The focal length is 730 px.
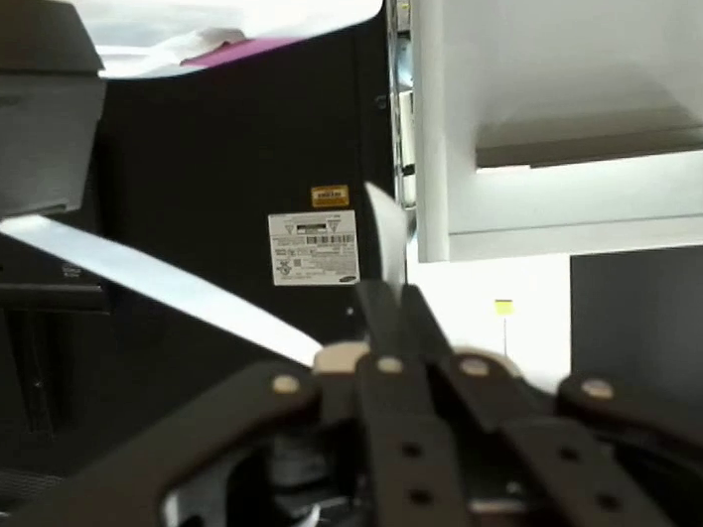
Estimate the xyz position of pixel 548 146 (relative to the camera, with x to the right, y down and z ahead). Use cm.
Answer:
(27.8, -16.8, 108.4)

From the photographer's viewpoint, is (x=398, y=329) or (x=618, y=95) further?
(x=618, y=95)

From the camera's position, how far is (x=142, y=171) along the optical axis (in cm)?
76.9

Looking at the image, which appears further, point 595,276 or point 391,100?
point 595,276

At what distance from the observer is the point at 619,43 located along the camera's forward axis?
1.095m

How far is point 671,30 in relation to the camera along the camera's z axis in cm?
111.2

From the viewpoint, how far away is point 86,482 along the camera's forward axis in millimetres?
92

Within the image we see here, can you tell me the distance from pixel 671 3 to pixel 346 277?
0.718 m

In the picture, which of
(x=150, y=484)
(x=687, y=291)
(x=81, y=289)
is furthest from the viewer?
(x=687, y=291)

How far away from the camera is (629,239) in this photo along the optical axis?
1146 millimetres

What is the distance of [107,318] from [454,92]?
56.8 centimetres

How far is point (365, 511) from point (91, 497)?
0.113 ft

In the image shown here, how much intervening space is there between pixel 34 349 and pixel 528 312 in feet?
12.066

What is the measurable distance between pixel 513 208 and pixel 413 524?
1.036 m

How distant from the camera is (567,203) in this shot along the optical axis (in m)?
1.110

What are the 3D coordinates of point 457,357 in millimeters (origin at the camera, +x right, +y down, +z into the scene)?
(19, 17, 135)

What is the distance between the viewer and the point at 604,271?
529.6 centimetres

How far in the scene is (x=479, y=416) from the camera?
11.5cm

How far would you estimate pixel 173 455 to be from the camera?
98 mm

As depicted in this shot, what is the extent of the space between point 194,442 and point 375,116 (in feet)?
1.977

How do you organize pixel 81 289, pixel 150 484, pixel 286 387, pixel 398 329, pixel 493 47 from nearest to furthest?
pixel 150 484
pixel 286 387
pixel 398 329
pixel 81 289
pixel 493 47

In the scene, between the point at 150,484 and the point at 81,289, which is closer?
the point at 150,484

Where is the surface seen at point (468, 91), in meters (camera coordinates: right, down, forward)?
(0.161, -0.242, 1.048)
